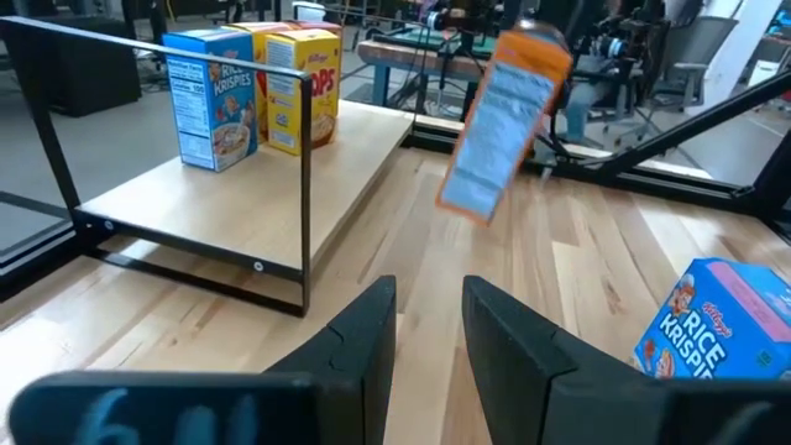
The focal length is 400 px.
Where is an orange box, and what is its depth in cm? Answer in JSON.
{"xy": [532, 61], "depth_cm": 23.4}
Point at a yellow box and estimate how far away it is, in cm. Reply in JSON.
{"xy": [303, 50], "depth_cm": 39.8}
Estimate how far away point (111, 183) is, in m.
2.034
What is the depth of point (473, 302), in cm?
9.3
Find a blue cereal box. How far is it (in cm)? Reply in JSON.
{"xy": [718, 334], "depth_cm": 19.3}
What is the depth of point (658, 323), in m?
0.240
